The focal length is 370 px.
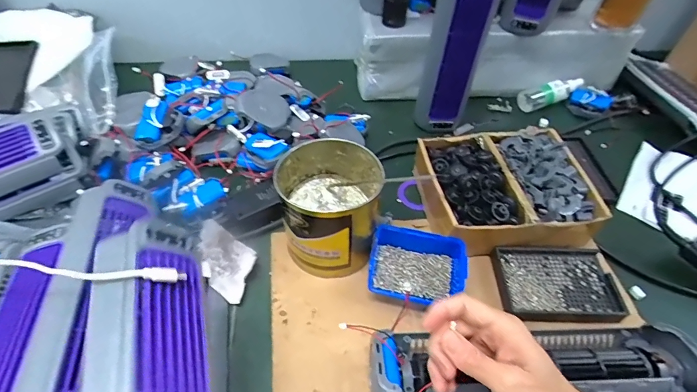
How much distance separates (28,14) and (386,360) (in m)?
0.774

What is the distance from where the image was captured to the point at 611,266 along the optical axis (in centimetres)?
49.7

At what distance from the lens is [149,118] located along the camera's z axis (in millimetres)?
544

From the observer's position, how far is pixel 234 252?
0.465m

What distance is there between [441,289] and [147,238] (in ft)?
1.052

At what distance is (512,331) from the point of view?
28.4 centimetres

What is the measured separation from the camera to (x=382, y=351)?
34.4 centimetres

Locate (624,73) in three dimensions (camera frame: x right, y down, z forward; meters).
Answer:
(0.592, -0.263, 0.803)

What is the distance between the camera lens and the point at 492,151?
530 mm

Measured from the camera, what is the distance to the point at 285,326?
0.426 meters

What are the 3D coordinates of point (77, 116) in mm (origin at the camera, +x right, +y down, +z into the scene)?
(-388, -114, 537)

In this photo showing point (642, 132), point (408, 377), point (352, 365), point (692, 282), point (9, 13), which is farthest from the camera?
point (642, 132)

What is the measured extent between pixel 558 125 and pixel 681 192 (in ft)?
0.877

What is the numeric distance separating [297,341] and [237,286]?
0.102m

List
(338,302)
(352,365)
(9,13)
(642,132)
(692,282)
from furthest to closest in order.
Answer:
(642,132)
(9,13)
(692,282)
(338,302)
(352,365)

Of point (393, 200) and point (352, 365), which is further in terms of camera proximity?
point (393, 200)

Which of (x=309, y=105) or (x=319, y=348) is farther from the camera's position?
(x=309, y=105)

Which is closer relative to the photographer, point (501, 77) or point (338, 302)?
point (338, 302)

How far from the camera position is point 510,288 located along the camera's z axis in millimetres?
451

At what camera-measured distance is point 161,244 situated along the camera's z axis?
28.7 cm

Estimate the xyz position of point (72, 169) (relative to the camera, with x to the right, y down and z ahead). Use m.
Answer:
(-0.358, -0.035, 0.484)

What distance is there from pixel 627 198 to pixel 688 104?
1.111ft

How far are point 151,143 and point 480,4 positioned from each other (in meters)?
0.499
